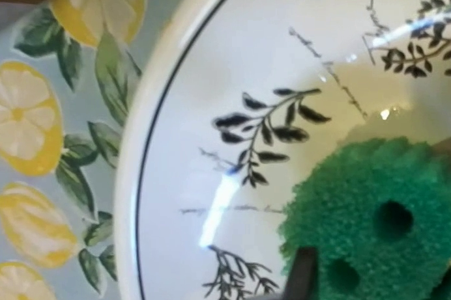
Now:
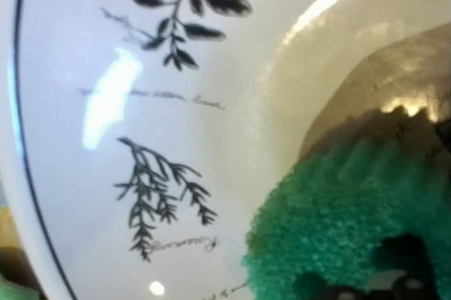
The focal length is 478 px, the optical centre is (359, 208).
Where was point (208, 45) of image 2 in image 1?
[276, 166]
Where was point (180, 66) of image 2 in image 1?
[254, 184]
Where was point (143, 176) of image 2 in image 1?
[225, 275]
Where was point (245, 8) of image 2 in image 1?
[304, 136]
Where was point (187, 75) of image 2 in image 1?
[260, 190]
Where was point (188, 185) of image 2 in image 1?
[260, 280]
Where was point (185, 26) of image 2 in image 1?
[259, 154]
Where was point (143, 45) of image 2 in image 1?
[228, 172]
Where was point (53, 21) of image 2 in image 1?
[166, 161]
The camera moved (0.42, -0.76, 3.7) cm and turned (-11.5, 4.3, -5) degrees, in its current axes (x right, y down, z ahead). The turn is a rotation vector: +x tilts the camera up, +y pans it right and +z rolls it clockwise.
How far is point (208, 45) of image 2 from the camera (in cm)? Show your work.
In image 1: (276, 166)
Lens distortion: small
Without the rotation = (276, 166) rotated by (11.5, -4.3, 5) degrees = (243, 55)
Disparity in x = 243 - 208 = 35 px
Pixels from centre = 243 - 359 = -116 px
Depth = (focal length * move right - pixels from centre * move ahead) / disparity = (478 * 0.42 - (-116) * 3.7) / 35 = (200.76 - (-429.2)) / 35 = 629.96 / 35 = 18.0 cm
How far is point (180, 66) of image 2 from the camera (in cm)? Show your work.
In image 1: (254, 184)
Lens distortion: small
Without the rotation = (254, 184) rotated by (11.5, -4.3, 5) degrees = (218, 73)
Disparity in x = 218 - 180 = 38 px
Pixels from centre = 218 - 359 = -141 px
Depth = (focal length * move right - pixels from centre * move ahead) / disparity = (478 * 0.42 - (-141) * 3.7) / 38 = (200.76 - (-521.7)) / 38 = 722.46 / 38 = 19.0 cm
